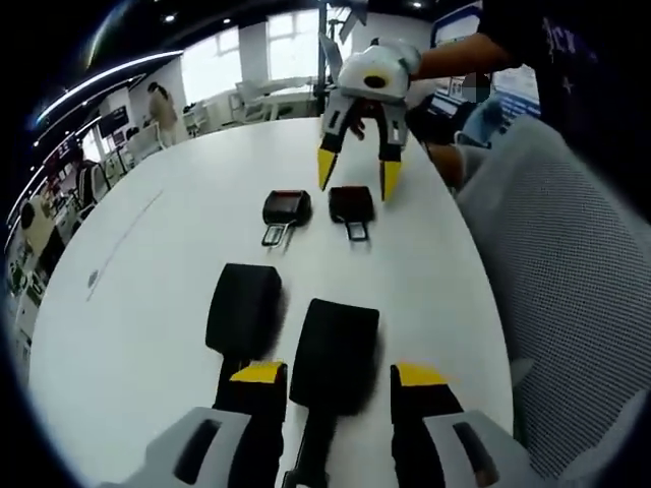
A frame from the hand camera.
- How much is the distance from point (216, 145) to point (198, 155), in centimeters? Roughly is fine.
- 6 cm.
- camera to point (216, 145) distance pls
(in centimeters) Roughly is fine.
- 47 cm.
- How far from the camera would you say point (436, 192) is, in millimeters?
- 286 mm.
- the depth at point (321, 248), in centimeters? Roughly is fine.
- 22 cm.
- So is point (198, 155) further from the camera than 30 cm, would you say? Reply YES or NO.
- YES.
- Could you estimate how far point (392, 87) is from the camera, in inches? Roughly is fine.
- 7 in.
